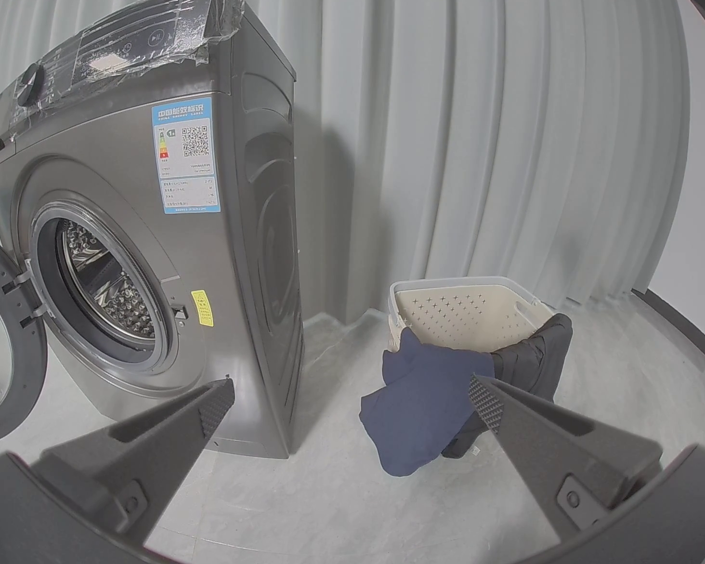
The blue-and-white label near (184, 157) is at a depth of 19 cm.
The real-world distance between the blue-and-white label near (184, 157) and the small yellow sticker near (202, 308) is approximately 18 cm.
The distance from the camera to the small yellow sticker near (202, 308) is 28 cm.
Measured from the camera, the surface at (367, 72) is 54 cm away.
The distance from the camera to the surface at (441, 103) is 58 cm.
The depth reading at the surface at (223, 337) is 31 cm.
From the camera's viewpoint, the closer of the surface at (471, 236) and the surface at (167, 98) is the surface at (167, 98).
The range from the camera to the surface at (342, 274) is 87 cm.
